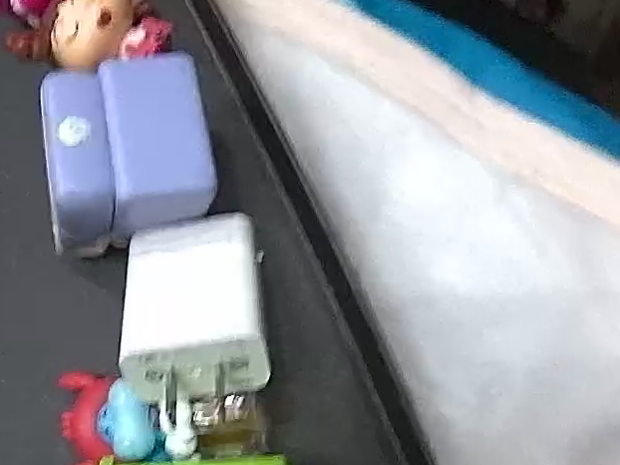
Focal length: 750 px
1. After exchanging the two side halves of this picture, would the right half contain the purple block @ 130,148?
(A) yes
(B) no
A
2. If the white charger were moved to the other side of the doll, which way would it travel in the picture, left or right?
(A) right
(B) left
B
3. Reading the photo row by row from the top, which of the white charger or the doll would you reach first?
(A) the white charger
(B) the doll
B
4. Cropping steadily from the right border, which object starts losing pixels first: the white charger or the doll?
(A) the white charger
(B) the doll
A
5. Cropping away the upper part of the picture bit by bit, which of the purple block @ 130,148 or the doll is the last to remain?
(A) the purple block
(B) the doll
A
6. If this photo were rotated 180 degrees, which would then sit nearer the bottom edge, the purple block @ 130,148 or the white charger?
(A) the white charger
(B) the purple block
B
